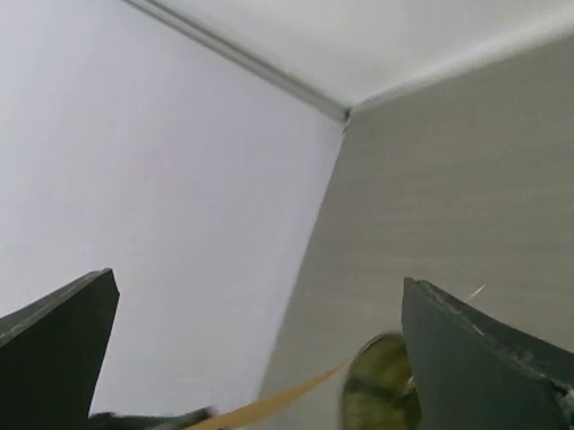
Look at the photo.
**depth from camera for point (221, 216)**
about 97.3 cm

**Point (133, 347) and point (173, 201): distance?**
about 27.0 cm

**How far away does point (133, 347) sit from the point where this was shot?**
about 89.9 cm

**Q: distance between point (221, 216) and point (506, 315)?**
about 56.9 cm

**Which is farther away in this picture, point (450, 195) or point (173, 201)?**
point (173, 201)

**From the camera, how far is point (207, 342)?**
about 96.0 cm

